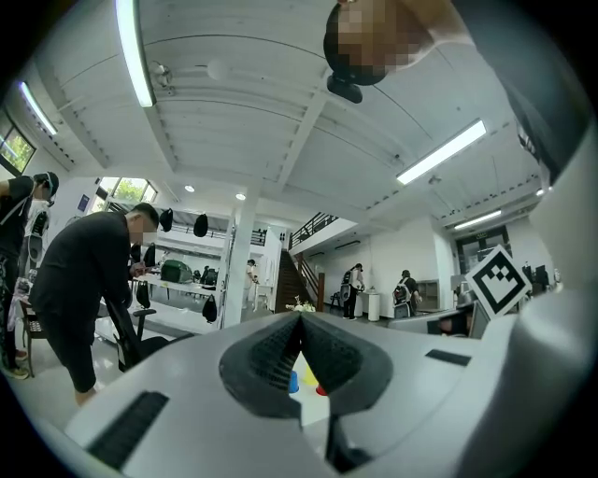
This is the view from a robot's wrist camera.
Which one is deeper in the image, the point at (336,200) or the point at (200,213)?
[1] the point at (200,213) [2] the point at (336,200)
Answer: 2
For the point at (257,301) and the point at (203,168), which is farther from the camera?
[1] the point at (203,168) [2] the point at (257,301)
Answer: 2
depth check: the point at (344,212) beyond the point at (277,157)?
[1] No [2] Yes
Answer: 2
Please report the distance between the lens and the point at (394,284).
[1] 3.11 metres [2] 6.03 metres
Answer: 1
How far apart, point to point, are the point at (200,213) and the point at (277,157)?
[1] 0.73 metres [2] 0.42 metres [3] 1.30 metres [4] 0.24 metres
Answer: 3
